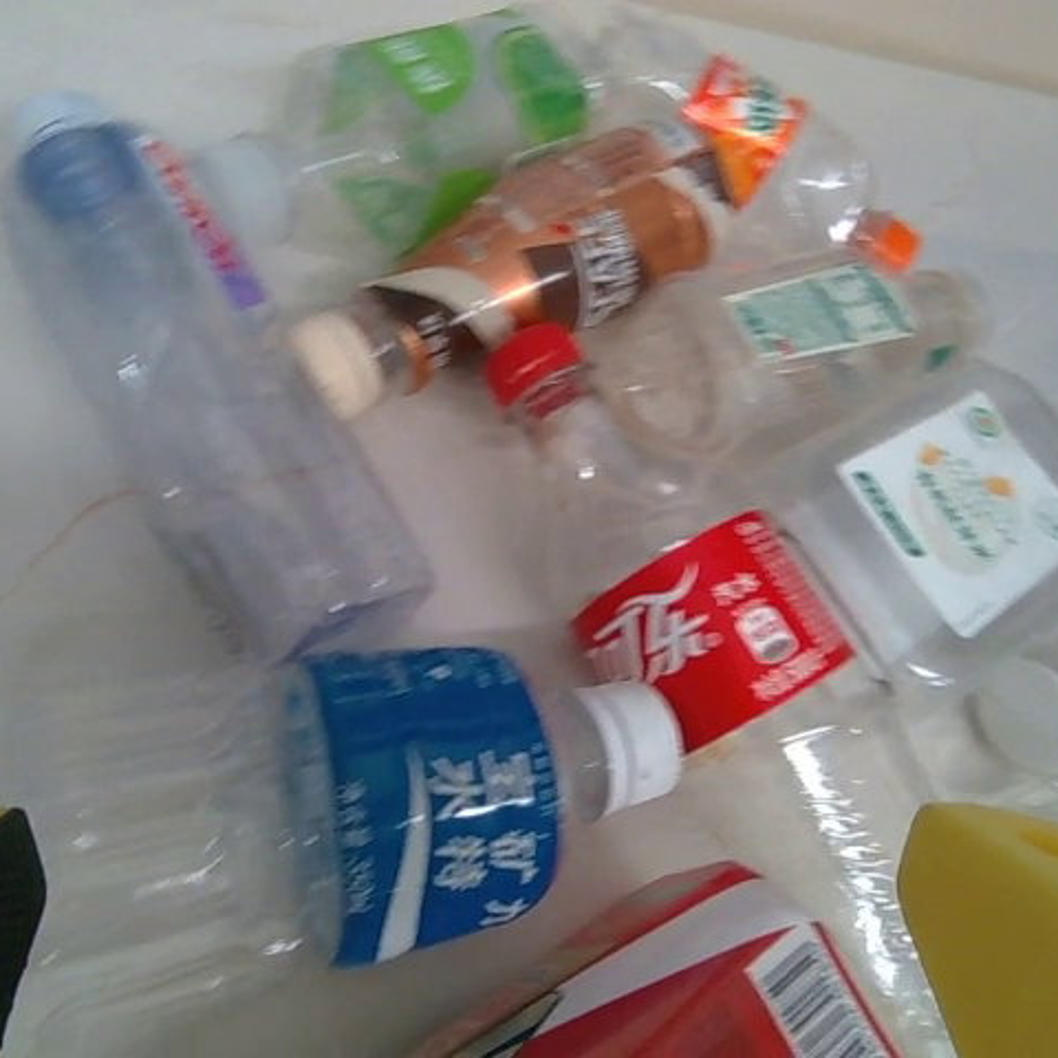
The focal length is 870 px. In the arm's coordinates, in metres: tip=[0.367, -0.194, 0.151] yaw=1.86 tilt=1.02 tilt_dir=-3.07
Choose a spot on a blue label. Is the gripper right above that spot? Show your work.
Blue label: at (419, 794)
Going straight down, the gripper lands at: (318, 933)
Gap right in the picture ≈ 0.015 m
Gap up in the picture ≈ 0.024 m
Picture right, in the arm's axes = (cos(yaw), sin(yaw)) = (cos(1.86), sin(1.86)) = (-0.285, 0.958)
Picture up, in the arm's axes = (-sin(yaw), cos(yaw)) = (-0.958, -0.285)
Move = gap right × picture right + gap up × picture up = 0.015 × (-0.285, 0.958) + 0.024 × (-0.958, -0.285) = (-0.027, 0.008) m
Target = tip + move = (0.367, -0.194) + (-0.027, 0.008) = (0.340, -0.186) m
Distance to move = √((-0.027)² + 0.008²) = 0.028 m
Lined up (within 0.02 m)? 0.028 ≥ 0.02, so no
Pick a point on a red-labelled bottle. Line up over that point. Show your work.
Red-labelled bottle: at (717, 629)
Going straight down, the gripper lands at: (318, 933)
Gap right in the picture ≈ 0.090 m
Gap up in the picture ≈ 0.068 m
Picture right, in the arm's axes = (cos(yaw), sin(yaw)) = (cos(1.86), sin(1.86)) = (-0.285, 0.958)
Picture up, in the arm's axes = (-sin(yaw), cos(yaw)) = (-0.958, -0.285)
Move = gap right × picture right + gap up × picture up = 0.090 × (-0.285, 0.958) + 0.068 × (-0.958, -0.285) = (-0.091, 0.067) m
Target = tip + move = (0.367, -0.194) + (-0.091, 0.067) = (0.276, -0.127) m
Distance to move = √((-0.091)² + 0.067²) = 0.113 m
Lined up to begin with (within 0.02 m)? 0.113 ≥ 0.02, so no
